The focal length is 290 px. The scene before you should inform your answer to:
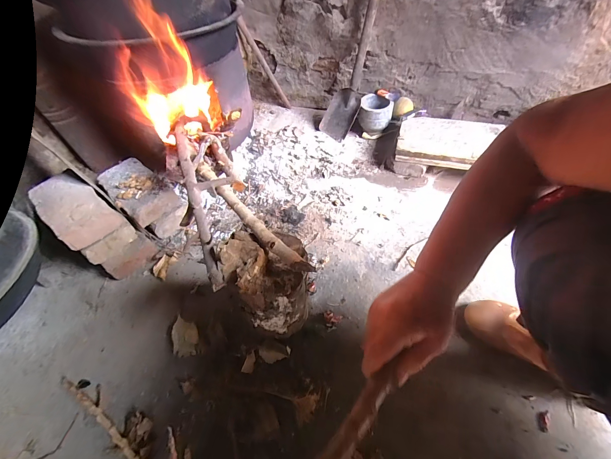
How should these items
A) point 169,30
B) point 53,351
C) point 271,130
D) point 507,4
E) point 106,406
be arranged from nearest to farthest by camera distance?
point 169,30, point 106,406, point 53,351, point 507,4, point 271,130

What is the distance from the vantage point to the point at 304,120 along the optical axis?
1060mm

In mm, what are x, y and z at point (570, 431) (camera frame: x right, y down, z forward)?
(423, 322, 459)

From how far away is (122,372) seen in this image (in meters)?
0.564

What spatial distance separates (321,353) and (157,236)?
49.2 cm

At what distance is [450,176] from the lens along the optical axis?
0.837m

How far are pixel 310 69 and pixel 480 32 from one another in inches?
19.44

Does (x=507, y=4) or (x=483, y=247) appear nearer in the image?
(x=483, y=247)

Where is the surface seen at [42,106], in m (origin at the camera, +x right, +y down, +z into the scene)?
(-0.706, -0.330, 0.772)

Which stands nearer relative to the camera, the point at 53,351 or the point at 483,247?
the point at 483,247

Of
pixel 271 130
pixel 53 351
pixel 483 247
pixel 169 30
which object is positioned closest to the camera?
pixel 483 247

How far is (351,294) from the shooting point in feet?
2.082

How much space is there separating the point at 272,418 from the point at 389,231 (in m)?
0.480

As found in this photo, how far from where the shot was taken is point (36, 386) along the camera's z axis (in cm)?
55.9

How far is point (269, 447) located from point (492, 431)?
36.4 centimetres

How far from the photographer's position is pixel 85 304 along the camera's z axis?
2.162ft

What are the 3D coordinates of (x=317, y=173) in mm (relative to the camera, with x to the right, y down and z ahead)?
(36, -172, 882)

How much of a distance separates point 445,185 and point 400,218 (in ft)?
0.653

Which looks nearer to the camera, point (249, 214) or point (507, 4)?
point (249, 214)

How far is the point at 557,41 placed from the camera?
71.4 centimetres

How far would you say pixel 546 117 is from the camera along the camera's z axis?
1.002 ft

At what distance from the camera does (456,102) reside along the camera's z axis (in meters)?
0.899
